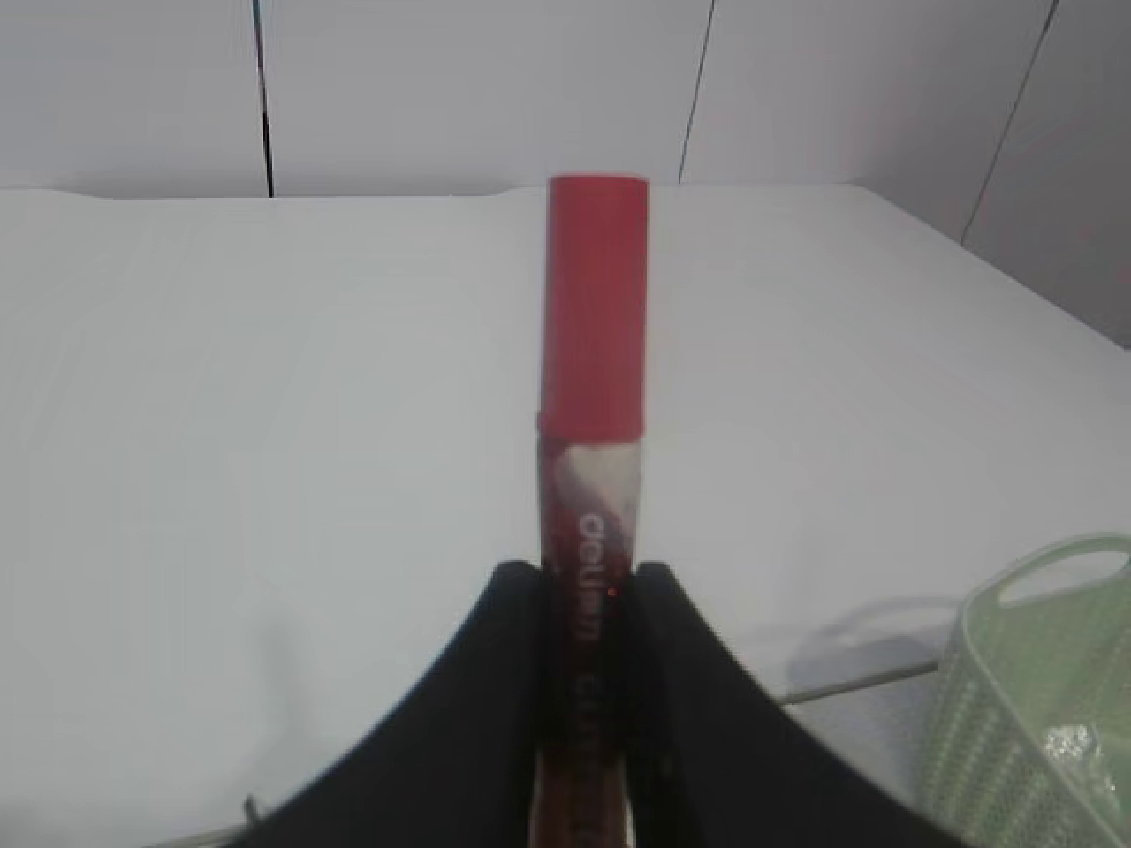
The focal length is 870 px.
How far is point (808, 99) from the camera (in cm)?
91.6
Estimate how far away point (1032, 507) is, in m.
0.516
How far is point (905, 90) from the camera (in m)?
0.945
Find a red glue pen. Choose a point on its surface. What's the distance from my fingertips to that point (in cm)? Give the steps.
Where the fingertips would meet: pixel (582, 624), depth ≈ 12.0 cm
Red glue pen: pixel (591, 419), depth ≈ 10.6 cm
Forward = object depth - fingertip depth = 10.6 - 12.0 = -1.4 cm
Right of the fingertips ≈ 0.1 cm
Down from the fingertips ≈ -2.9 cm
Straight-line distance = sqrt(forward^2 + right^2 + down^2) = sqrt((-1.4)^2 + 0.1^2 + (-2.9)^2) = 3.2 cm
